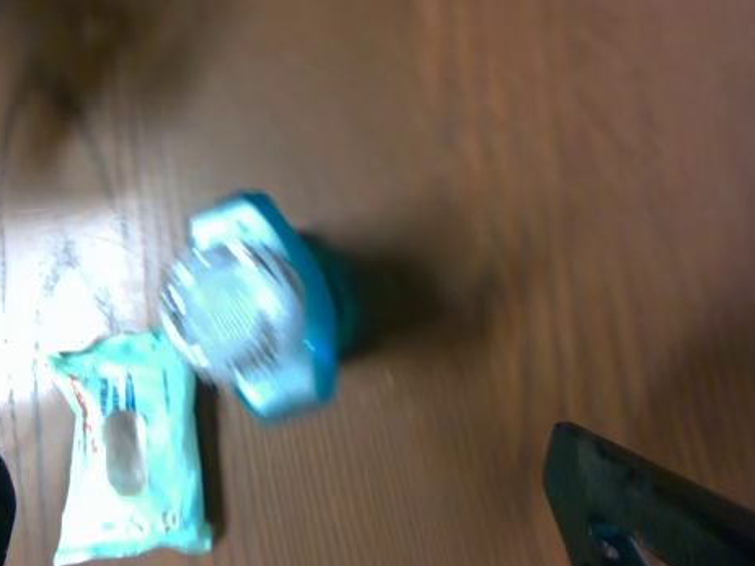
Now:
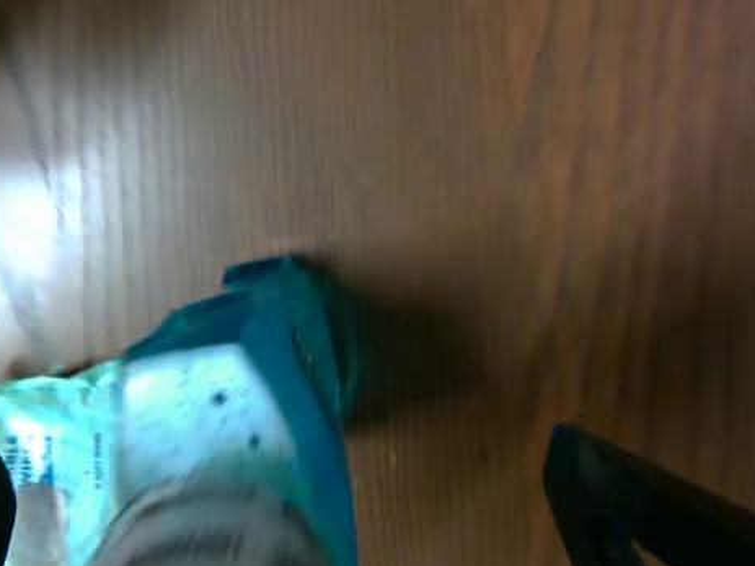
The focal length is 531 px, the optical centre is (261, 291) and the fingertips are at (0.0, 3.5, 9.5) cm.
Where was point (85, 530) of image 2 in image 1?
[161, 451]
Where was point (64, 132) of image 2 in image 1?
[124, 170]
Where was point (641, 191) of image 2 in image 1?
[536, 158]
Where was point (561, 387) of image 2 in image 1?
[506, 306]
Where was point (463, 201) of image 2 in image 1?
[407, 182]
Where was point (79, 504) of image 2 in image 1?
[155, 427]
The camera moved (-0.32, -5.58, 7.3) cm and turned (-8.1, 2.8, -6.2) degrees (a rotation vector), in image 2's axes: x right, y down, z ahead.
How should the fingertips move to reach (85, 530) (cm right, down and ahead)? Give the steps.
Same point in image 1: (161, 451)
Lens distortion: small
Without the rotation = (161, 451) rotated by (8.1, -2.8, 6.2) degrees = (125, 361)
Disparity in y = 361 - 530 = -169 px
Pixels from centre = 361 - 291 = 70 px
Depth = (focal length * move down - pixels from centre * move ahead) / disparity = (531 * (-5.58) - 70 * 7.3) / (-169) = (-2962.98 - 511) / (-169) = -3473.98 / (-169) = 20.6 cm
Right of the camera = (x - centre x) * depth / focal length = (85 - 261) * 20.6 / 531 = -6.8 cm
Down from the camera = (y - centre y) * depth / focal length = (530 - 291) * 20.6 / 531 = 9.3 cm
Offset = (right, down, depth) - fingertips = (-6.8, 9.3, 20.6) - (0.0, 3.5, 9.5) = (-6.8, 5.8, 11.1) cm
Between the fingers? no
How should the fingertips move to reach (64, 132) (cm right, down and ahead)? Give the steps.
Same point in image 1: (124, 170)
Lens distortion: small
Without the rotation = (124, 170) rotated by (8.1, -2.8, 6.2) degrees = (108, 69)
Disparity in y = 69 - 132 = -63 px
Pixels from centre = 69 - 291 = -222 px
Depth = (focal length * move down - pixels from centre * move ahead) / disparity = (531 * (-5.58) - (-222) * 7.3) / (-63) = (-2962.98 - (-1620.6)) / (-63) = -1342.38 / (-63) = 21.3 cm
Right of the camera = (x - centre x) * depth / focal length = (64 - 261) * 21.3 / 531 = -7.9 cm
Down from the camera = (y - centre y) * depth / focal length = (132 - 291) * 21.3 / 531 = -6.4 cm
Offset = (right, down, depth) - fingertips = (-7.9, -6.4, 21.3) - (0.0, 3.5, 9.5) = (-7.9, -9.9, 11.8) cm
Between the fingers? no
